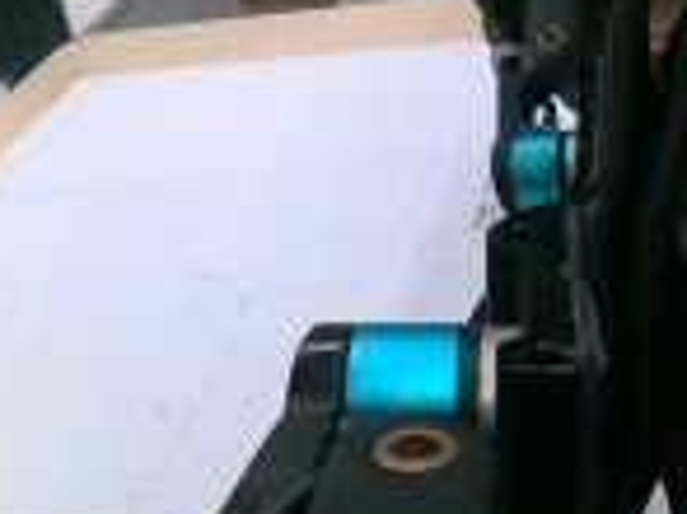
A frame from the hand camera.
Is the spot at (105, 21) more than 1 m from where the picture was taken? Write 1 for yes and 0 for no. 1
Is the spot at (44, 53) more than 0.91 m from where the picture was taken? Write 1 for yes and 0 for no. 1
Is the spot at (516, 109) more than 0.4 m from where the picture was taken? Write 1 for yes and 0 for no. 0
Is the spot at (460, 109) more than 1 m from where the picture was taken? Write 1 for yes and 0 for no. 0
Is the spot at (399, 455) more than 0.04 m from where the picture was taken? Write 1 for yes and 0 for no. 1
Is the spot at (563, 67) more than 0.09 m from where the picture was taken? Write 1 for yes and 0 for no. 1
